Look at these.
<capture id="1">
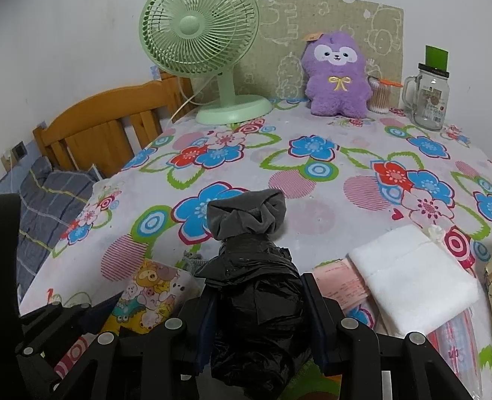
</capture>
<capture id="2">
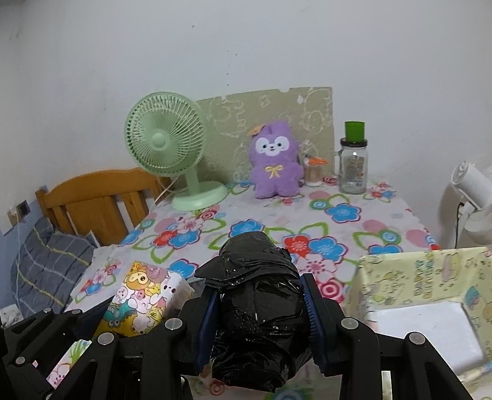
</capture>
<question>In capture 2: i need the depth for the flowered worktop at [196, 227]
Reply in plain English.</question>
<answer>That's 535 mm.</answer>
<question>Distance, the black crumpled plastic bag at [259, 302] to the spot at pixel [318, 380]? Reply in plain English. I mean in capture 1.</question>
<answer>The distance is about 59 mm.</answer>
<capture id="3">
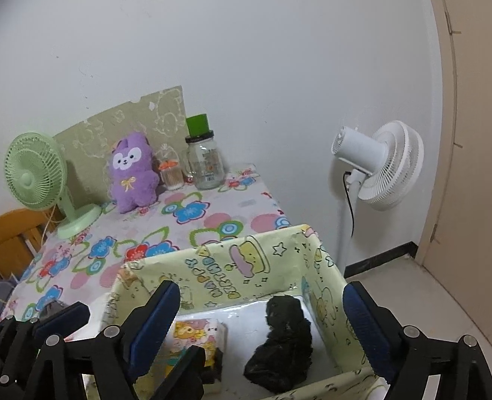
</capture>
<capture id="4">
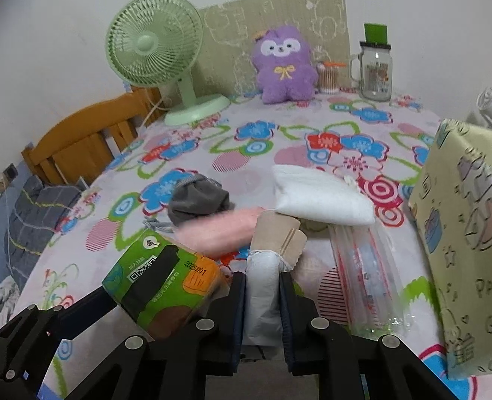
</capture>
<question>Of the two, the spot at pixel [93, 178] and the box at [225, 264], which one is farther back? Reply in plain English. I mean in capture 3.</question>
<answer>The spot at pixel [93, 178] is farther.</answer>
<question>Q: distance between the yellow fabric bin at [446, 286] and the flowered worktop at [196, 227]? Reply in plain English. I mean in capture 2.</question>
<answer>It's about 506 mm.</answer>
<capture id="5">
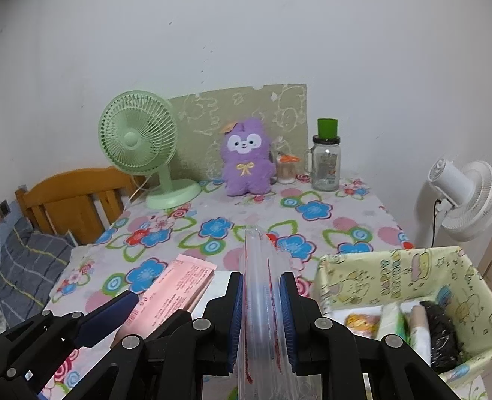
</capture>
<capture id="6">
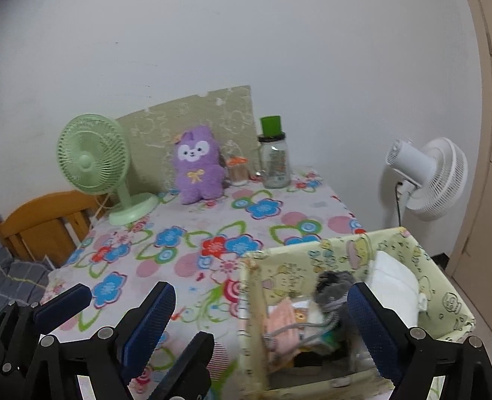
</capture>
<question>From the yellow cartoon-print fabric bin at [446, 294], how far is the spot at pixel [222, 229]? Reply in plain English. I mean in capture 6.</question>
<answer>Approximately 411 mm.</answer>
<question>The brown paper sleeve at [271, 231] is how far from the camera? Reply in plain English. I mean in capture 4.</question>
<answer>About 131 mm.</answer>
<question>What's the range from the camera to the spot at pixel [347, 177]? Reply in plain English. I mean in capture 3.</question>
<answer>Close to 644 mm.</answer>
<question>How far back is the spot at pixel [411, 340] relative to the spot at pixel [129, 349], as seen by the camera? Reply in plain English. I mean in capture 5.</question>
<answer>Roughly 99 mm farther from the camera.</answer>
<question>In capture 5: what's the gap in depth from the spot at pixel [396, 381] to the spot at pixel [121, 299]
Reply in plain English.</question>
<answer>The spot at pixel [121, 299] is farther by 87 mm.</answer>
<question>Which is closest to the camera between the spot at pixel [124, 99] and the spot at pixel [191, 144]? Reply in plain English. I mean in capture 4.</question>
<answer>The spot at pixel [191, 144], I think.</answer>
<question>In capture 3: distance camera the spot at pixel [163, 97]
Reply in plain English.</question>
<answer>Around 596 mm.</answer>
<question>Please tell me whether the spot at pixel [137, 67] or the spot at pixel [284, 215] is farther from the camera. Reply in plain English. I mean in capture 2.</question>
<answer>The spot at pixel [137, 67], I'd say.</answer>
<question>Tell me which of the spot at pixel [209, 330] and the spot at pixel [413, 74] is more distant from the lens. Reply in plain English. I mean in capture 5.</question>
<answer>The spot at pixel [413, 74] sits farther back.</answer>
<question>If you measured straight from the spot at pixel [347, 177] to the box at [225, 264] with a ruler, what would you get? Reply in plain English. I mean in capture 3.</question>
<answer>My estimate is 551 mm.</answer>
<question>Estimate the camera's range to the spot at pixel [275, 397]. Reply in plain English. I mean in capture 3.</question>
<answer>86 mm, roughly.</answer>
